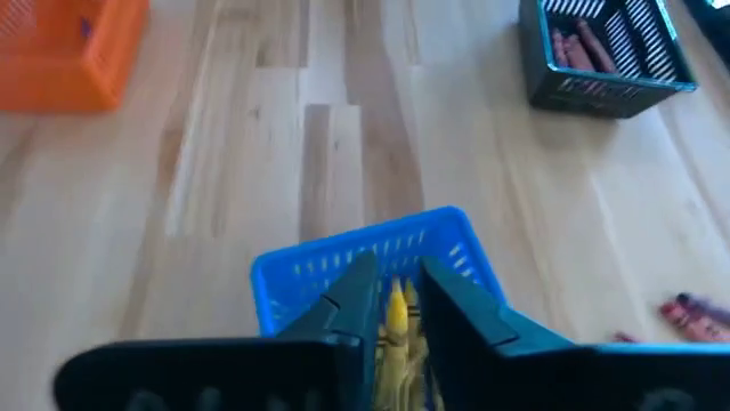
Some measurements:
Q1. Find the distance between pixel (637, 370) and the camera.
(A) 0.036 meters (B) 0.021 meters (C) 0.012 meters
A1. (A) 0.036 meters

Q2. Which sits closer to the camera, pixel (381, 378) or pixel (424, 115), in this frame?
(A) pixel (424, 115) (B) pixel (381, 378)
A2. (B) pixel (381, 378)

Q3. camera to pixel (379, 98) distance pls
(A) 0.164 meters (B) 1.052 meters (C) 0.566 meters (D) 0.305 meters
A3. (D) 0.305 meters

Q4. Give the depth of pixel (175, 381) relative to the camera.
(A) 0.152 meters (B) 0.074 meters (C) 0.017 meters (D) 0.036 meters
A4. (D) 0.036 meters

